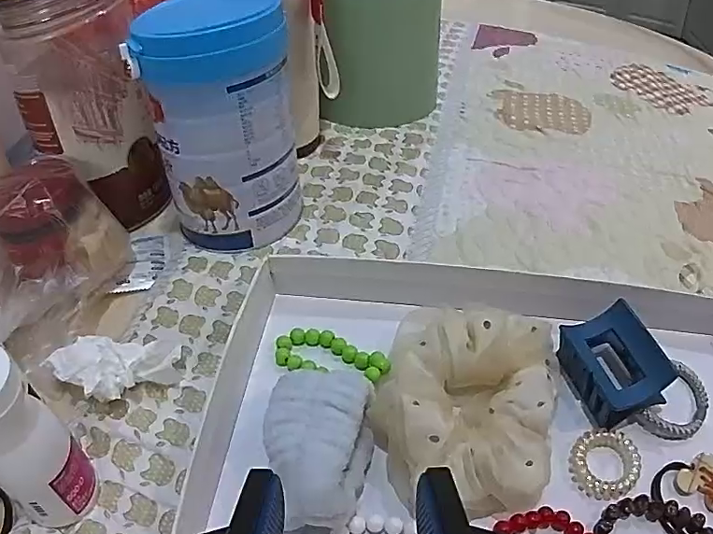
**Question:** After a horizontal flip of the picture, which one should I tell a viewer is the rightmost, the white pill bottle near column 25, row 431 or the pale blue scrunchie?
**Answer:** The white pill bottle.

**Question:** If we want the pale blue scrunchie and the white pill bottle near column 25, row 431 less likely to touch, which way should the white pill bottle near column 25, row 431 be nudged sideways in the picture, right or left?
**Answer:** Left.

